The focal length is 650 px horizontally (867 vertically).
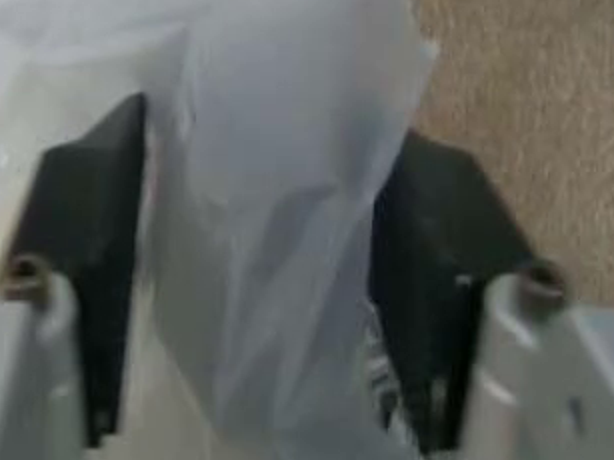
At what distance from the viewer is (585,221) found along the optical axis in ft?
1.532

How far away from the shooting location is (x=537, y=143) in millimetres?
483

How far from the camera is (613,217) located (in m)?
0.466

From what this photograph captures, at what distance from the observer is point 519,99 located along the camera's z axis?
1.618 ft

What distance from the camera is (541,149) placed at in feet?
1.580

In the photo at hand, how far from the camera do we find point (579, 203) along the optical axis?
0.471m
